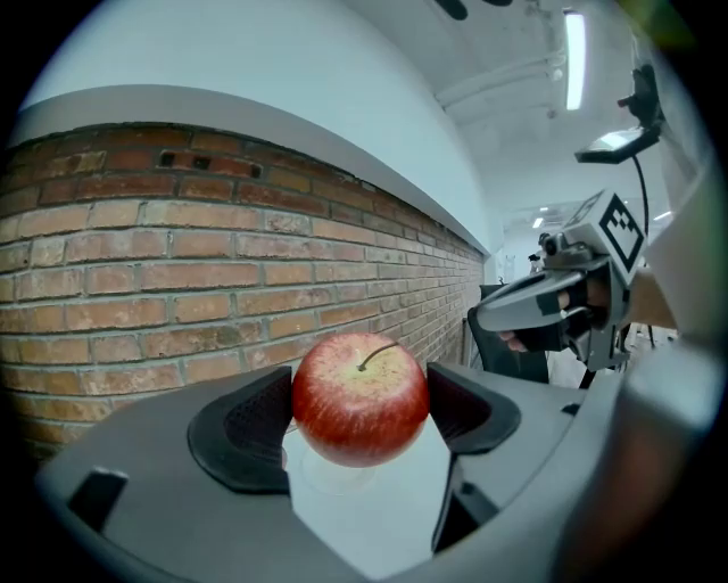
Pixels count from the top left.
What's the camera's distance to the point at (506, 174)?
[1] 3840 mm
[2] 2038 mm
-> 2
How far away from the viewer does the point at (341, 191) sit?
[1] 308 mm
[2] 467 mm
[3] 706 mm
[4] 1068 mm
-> 2
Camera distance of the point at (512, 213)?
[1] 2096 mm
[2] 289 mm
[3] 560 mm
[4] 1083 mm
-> 1
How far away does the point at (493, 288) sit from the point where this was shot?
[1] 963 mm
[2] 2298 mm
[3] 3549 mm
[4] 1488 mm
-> 1
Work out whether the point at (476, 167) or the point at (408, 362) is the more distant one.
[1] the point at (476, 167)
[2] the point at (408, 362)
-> 1
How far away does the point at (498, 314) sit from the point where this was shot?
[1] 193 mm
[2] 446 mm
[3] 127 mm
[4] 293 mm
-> 3
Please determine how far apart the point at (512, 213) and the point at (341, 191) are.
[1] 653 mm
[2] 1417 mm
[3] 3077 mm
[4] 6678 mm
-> 3
